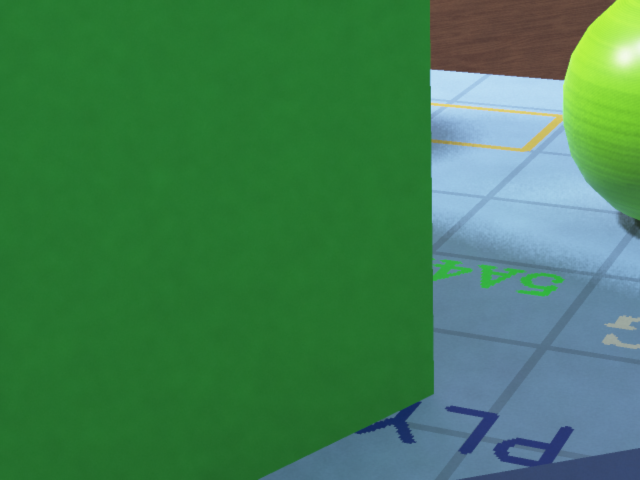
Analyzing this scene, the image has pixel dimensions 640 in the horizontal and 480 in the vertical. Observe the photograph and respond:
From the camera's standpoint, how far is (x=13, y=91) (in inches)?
9.96

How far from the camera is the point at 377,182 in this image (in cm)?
31.9

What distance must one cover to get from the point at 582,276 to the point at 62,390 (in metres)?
0.180

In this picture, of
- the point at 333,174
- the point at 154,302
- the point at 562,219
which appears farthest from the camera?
the point at 562,219

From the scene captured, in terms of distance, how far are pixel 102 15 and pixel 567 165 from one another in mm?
265

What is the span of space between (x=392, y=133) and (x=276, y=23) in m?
0.042

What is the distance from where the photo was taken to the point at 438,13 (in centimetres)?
347.5

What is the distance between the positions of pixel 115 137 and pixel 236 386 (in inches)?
2.45

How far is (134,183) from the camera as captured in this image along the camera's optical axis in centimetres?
27.5

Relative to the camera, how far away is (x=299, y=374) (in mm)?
317

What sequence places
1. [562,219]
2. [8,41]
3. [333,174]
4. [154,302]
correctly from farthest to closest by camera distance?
[562,219]
[333,174]
[154,302]
[8,41]

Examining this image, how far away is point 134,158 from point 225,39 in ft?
0.093

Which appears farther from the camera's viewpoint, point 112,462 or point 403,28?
point 403,28

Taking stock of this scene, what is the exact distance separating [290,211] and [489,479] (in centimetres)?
7.0

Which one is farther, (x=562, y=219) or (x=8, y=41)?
(x=562, y=219)

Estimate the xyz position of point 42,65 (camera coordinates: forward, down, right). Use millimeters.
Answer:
(256, -29, -46)

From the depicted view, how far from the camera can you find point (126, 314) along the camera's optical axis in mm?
281

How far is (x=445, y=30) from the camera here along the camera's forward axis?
3496mm

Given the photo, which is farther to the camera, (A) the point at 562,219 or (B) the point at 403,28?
(A) the point at 562,219

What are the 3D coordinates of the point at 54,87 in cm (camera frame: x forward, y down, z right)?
(25.8, -2.6, -4.5)

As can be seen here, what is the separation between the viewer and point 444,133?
53.7 cm

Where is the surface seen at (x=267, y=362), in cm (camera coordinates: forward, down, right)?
(30.9, 2.5, -1.1)

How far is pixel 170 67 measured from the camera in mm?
274
